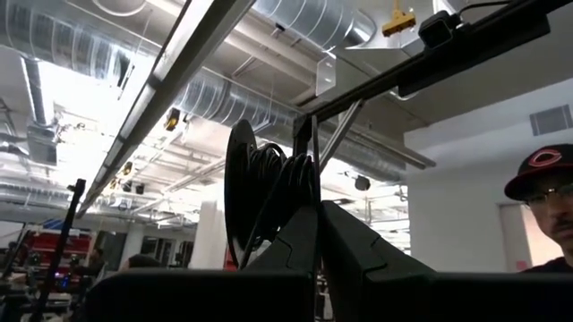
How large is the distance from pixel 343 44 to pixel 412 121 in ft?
7.99

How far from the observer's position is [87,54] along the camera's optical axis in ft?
6.95

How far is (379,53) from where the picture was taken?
175.8 centimetres

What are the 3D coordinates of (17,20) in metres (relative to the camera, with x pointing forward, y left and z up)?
(1.915, 1.799, 0.953)

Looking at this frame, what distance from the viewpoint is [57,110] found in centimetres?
343.6

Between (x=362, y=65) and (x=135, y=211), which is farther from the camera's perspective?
(x=135, y=211)

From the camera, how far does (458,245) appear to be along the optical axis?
3.23m

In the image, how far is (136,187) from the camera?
523.8cm

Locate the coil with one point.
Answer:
(260,201)

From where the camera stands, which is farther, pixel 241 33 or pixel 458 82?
pixel 458 82

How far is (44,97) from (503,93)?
4876 millimetres

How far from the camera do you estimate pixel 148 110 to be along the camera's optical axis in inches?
80.26

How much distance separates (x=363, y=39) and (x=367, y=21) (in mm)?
108

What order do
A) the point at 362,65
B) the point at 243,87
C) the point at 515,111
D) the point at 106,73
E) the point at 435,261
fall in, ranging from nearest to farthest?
1. the point at 362,65
2. the point at 106,73
3. the point at 243,87
4. the point at 515,111
5. the point at 435,261

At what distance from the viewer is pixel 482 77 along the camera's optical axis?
2834 mm

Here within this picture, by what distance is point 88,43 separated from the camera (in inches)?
81.78

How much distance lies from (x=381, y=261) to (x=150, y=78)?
6.467 feet

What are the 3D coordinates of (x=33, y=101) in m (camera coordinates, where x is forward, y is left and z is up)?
(3.097, 2.749, 0.669)
